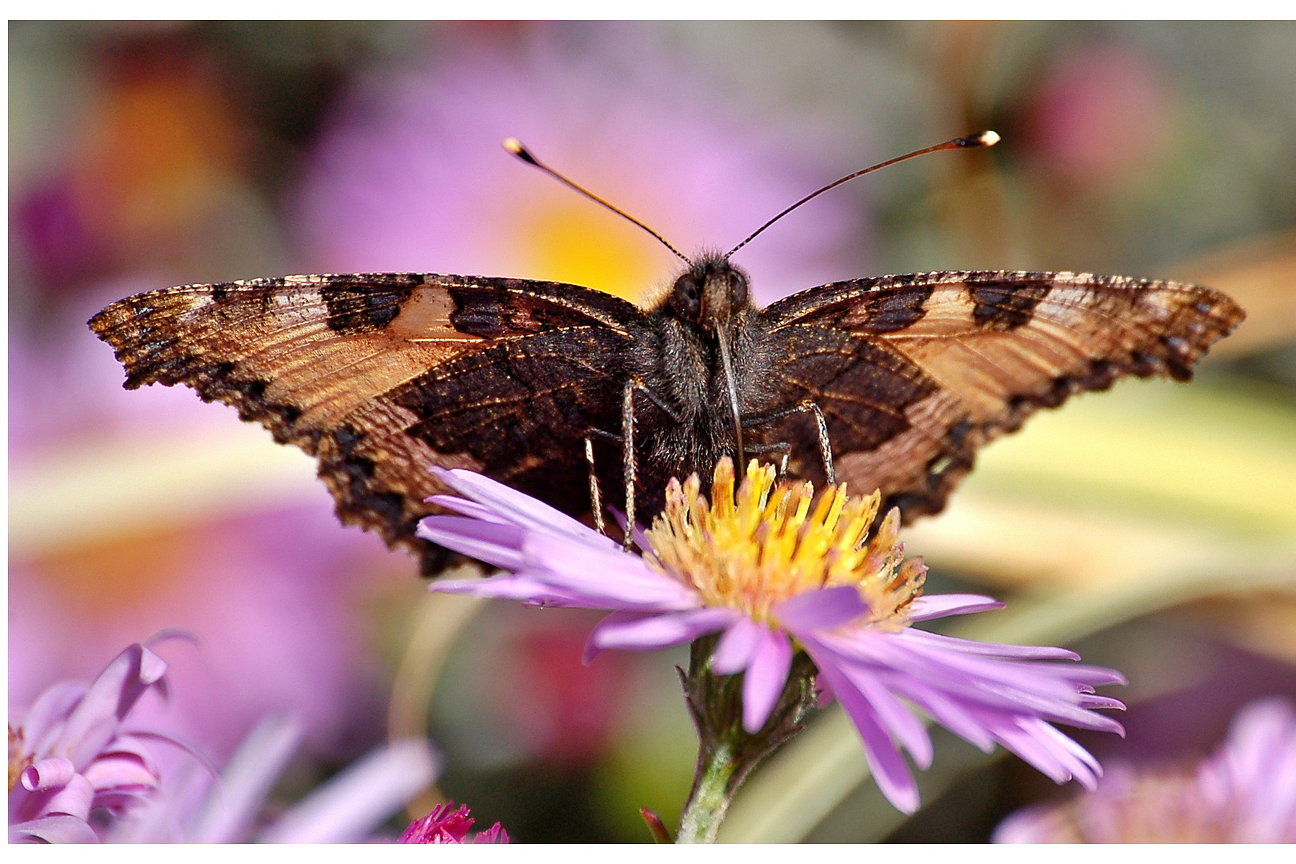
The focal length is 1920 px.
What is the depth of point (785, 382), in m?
0.087
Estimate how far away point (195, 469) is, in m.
0.119
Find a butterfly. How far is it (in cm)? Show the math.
Location: (650, 372)
Edges: (131, 381), (1242, 314)
Apparent size = √((1242 − 131)² + (381 − 314)²) = 1113 px
True size ≈ 4.9 cm
Depth = focal length × true size / apparent size = 1920 × 4.9 / 1113 = 8.5 cm
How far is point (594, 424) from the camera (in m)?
0.086
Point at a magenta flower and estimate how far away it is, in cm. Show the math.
Location: (783, 613)
Edges: (433, 499), (1119, 726)
Apparent size = √((1119 − 433)² + (726 − 499)²) = 723 px
True size ≈ 2.7 cm
Depth = focal length × true size / apparent size = 1920 × 2.7 / 723 = 7.2 cm
